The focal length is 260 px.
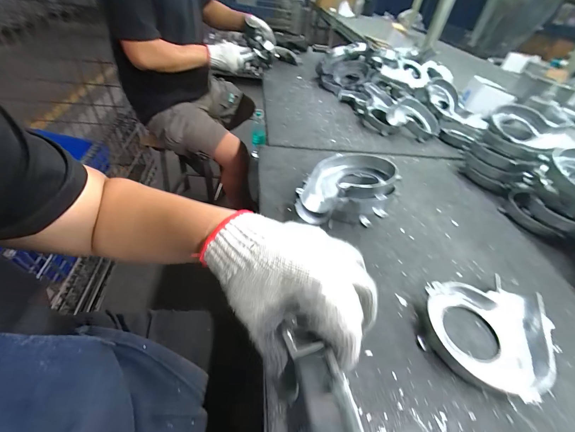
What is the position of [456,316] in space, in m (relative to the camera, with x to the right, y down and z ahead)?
(0.251, 0.149, 0.389)

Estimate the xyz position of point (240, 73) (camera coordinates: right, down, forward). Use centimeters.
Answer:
(-44.4, -135.3, 248.3)

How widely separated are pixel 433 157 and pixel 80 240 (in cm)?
81.7

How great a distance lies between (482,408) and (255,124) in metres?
1.67

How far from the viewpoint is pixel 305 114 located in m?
0.82

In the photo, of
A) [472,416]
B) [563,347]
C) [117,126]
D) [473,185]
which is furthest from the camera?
[117,126]

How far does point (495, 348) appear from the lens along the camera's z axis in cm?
36.2

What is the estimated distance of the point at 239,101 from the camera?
124.4cm

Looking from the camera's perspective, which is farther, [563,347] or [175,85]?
[175,85]

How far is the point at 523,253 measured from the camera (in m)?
0.52

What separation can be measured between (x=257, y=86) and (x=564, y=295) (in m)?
2.58

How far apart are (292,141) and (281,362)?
59.2 centimetres

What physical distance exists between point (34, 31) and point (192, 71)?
0.77m

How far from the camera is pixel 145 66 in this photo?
2.562 ft

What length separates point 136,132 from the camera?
126.7 cm

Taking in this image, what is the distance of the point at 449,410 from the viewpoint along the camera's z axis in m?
0.30

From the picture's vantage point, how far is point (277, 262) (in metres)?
0.19

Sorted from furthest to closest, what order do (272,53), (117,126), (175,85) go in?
1. (117,126)
2. (272,53)
3. (175,85)

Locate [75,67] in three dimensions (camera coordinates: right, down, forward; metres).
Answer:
(-0.910, -0.639, 1.125)

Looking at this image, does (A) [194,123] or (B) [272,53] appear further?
(B) [272,53]

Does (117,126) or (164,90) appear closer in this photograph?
(164,90)

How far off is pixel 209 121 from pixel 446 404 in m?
0.99

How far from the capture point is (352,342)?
0.587 ft
